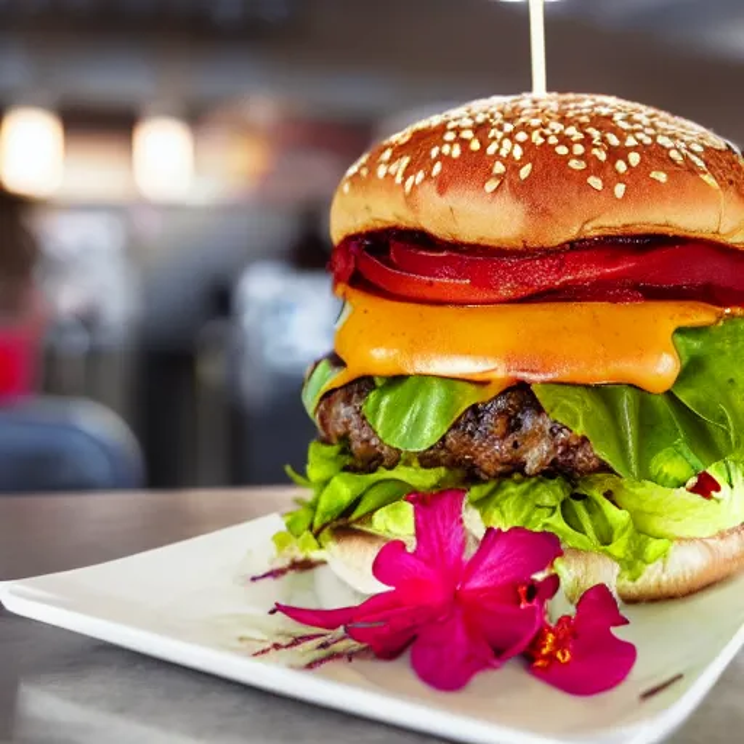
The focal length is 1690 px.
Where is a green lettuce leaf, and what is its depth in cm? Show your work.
Position in the image: (568, 518)
Edge pixels: (472, 488), (664, 552)
Span in pixels = √((664 - 472)² + (552 - 488)²) = 202 px
Physical span ≈ 4.9 cm
Depth = focal length × physical span / span in pixels = 1690 × 4.9 / 202 = 41.0 cm
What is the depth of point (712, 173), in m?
0.421
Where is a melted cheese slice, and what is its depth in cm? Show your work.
Position in the image: (518, 342)
Edge pixels: (337, 339), (715, 321)
Span in pixels = √((715 - 337)² + (339 - 321)²) = 378 px
Physical span ≈ 9.2 cm
Depth = focal length × physical span / span in pixels = 1690 × 9.2 / 378 = 41.1 cm
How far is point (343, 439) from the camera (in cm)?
45.3
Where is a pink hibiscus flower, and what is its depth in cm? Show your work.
Position in the image: (478, 608)
Edge pixels: (278, 605), (632, 645)
Span in pixels = √((632 - 278)² + (645 - 605)²) = 356 px
Physical span ≈ 7.9 cm
Depth = focal length × physical span / span in pixels = 1690 × 7.9 / 356 = 37.5 cm
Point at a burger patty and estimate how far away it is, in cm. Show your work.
Position in the image: (468, 439)
Edge pixels: (317, 419), (608, 468)
Span in pixels = √((608 - 317)² + (468 - 419)²) = 295 px
Physical span ≈ 7.3 cm
Depth = focal length × physical span / span in pixels = 1690 × 7.3 / 295 = 41.8 cm
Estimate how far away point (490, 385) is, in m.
0.410
